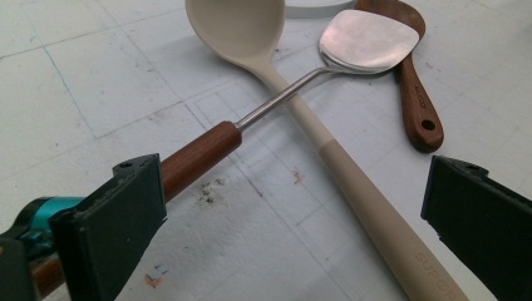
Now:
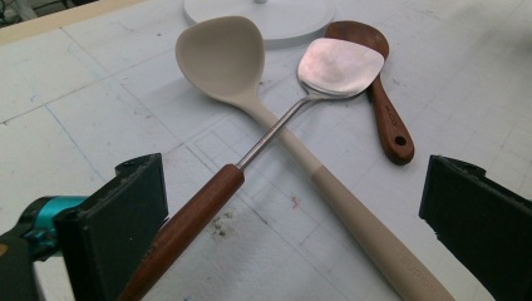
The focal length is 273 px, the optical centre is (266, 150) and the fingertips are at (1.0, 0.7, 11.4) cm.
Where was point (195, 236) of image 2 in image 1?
[174, 193]
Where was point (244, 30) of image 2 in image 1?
out of view
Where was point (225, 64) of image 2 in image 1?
[240, 24]
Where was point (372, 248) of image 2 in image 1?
[381, 239]
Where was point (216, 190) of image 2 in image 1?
[207, 146]
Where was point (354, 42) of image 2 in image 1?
[387, 16]
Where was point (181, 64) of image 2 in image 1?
[192, 18]
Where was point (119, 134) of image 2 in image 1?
[116, 84]
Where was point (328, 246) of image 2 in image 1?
[329, 230]
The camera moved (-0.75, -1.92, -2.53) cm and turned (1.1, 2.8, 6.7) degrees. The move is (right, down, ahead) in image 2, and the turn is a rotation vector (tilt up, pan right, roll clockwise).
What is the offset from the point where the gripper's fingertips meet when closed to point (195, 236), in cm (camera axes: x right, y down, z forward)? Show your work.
Match in image 1: (174, 193)
Lens distortion: small
With the camera's turn undone = (174, 193) rotated by (-1.1, -2.8, -6.7) degrees = (165, 211)
Parallax in x = 165 - 195 = -30 px
Pixels from centre = 165 - 266 = -101 px
Depth = (focal length × move right - pixels from centre × move ahead) / parallax = (273 × (-0.75) - (-101) × (-2.53)) / (-30) = (-204.75 - 255.53) / (-30) = -460.28 / (-30) = 15.3 cm
Right of the camera = (x - centre x) × depth / focal length = (195 - 266) × 15.3 / 273 = -4.0 cm
Down from the camera = (y - centre y) × depth / focal length = (236 - 150) × 15.3 / 273 = 4.8 cm
Offset = (right, down, depth) - fingertips = (-4.0, 4.8, 15.3) - (1.0, 0.7, 11.4) = (-5.0, 4.1, 3.9) cm
Between the fingers? no
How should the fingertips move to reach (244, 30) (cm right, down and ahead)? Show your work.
Match in image 1: out of view, so can't triangulate
Estimated depth ≈ 25.9 cm
Right of the camera = (x - centre x) × depth / focal length = (244 - 266) × 25.9 / 273 = -2.1 cm
Down from the camera = (y - centre y) × depth / focal length = (30 - 150) × 25.9 / 273 = -11.4 cm
Offset = (right, down, depth) - fingertips = (-2.1, -11.4, 25.9) - (1.0, 0.7, 11.4) = (-3.1, -12.1, 14.5) cm
Between the fingers? no
